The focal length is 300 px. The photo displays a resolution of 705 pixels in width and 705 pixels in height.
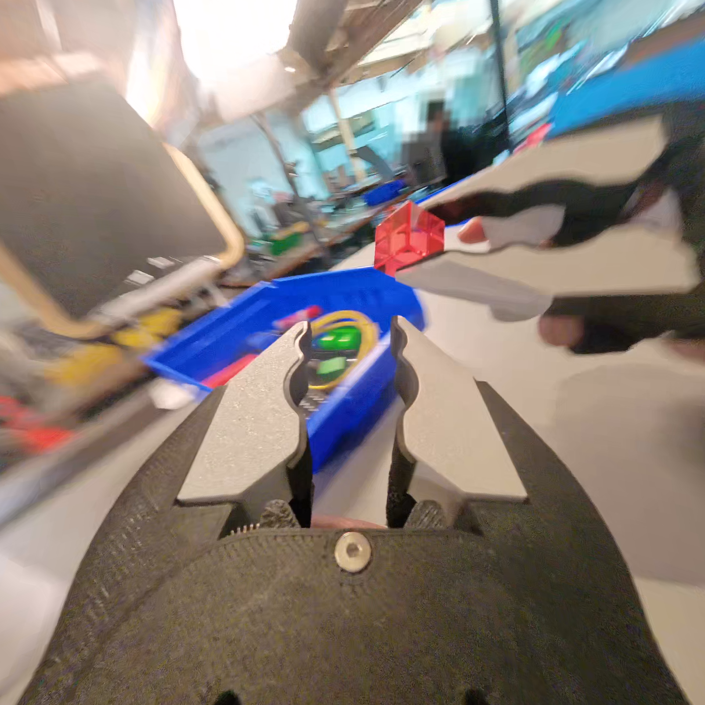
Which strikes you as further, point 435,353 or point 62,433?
point 62,433

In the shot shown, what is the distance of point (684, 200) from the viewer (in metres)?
0.112

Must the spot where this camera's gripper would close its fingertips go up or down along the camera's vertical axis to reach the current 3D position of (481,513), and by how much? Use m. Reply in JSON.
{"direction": "down", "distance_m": 0.049}

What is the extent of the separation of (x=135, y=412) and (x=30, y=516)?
0.596ft

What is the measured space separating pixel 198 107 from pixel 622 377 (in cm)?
78.6

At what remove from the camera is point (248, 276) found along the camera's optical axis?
2.043m

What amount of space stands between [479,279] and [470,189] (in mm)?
43

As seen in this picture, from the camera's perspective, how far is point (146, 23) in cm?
245.5

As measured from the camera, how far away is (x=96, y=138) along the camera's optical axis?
0.503 m

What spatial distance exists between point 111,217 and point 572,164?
638mm

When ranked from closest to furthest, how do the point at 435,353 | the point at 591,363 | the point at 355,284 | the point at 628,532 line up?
the point at 435,353 → the point at 628,532 → the point at 591,363 → the point at 355,284

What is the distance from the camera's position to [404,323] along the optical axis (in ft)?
0.411

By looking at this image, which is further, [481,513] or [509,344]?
[509,344]

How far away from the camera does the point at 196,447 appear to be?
73mm

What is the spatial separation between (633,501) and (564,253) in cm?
14.6

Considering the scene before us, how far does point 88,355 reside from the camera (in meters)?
1.631

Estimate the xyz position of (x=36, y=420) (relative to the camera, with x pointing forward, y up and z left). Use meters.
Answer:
(1.345, -0.308, 1.439)

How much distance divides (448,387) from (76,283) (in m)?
0.618

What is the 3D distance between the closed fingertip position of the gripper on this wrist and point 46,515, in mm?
474

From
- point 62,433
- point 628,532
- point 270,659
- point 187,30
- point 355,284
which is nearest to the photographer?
point 270,659

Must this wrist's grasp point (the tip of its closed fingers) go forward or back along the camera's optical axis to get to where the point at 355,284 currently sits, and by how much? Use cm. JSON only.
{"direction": "forward", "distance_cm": 20.8}

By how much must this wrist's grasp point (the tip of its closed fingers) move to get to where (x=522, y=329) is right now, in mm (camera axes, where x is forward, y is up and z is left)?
(152, 7, -175)

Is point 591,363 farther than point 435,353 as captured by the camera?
Yes

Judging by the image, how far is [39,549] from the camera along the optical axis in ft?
1.013

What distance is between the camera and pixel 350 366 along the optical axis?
1.098 ft

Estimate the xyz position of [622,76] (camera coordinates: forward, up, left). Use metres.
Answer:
(0.563, 0.526, -0.514)

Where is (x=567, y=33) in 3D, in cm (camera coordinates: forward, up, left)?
(410.1, 442.6, -298.6)
